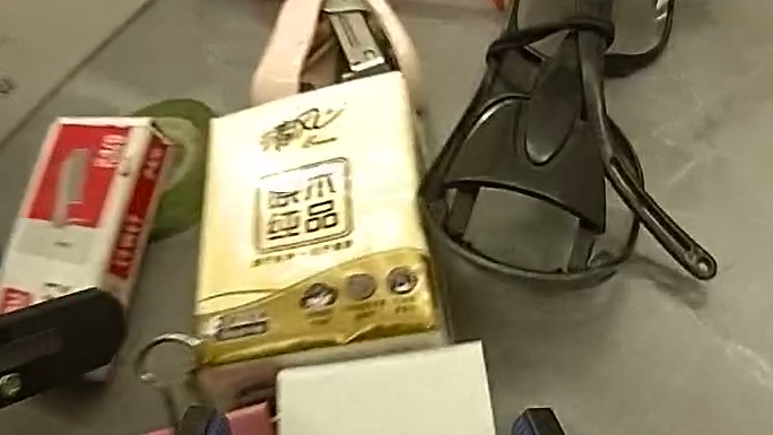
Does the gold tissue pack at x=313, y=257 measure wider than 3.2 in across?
Nope
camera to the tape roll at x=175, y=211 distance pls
7.3 in
